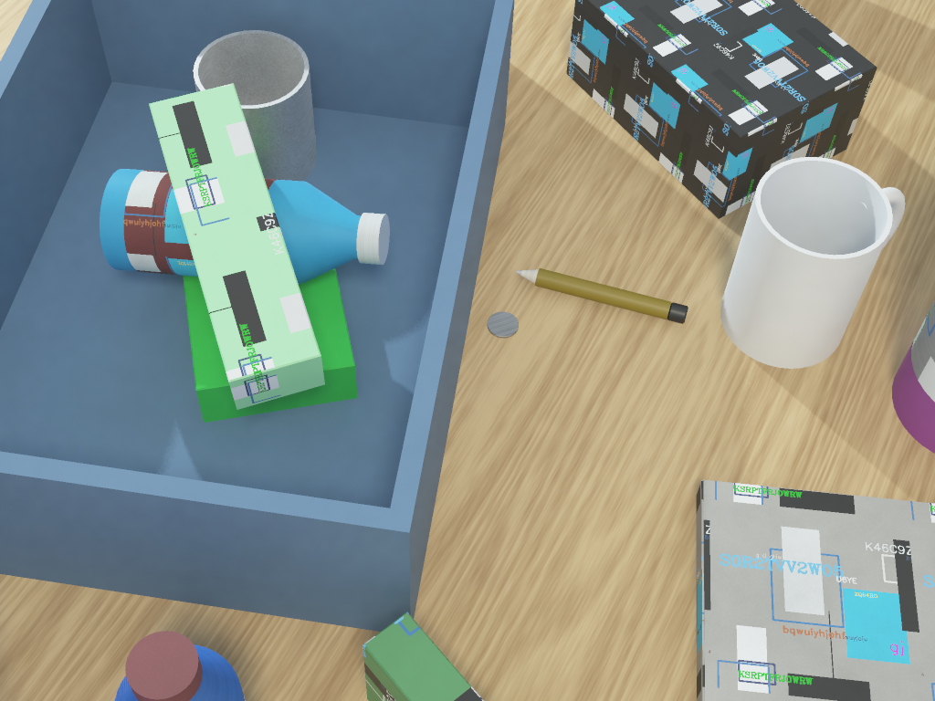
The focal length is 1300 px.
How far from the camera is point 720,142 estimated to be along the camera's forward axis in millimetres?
851

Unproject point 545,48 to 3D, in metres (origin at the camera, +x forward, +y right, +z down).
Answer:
(0.990, 0.059, -0.230)

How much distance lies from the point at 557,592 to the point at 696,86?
0.350 m

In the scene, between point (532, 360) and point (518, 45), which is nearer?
point (532, 360)

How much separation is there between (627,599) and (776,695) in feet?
0.314

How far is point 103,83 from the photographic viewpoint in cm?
93.4

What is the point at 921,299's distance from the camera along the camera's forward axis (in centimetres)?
85.8

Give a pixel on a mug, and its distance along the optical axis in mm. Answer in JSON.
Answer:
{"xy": [262, 81], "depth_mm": 901}

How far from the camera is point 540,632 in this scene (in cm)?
71.2

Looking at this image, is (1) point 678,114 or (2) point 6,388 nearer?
(2) point 6,388

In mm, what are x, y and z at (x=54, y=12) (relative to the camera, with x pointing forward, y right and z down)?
(831, -264, -216)

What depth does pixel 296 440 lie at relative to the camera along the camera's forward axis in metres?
0.776

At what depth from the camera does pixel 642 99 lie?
0.904 meters

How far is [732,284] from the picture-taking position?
81.2 cm

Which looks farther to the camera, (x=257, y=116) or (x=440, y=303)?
(x=257, y=116)

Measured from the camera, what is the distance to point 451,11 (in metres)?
0.852

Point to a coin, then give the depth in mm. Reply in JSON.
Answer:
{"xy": [502, 324], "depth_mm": 832}

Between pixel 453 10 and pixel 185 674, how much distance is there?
1.596 ft

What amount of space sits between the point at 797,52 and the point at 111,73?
1.592 ft
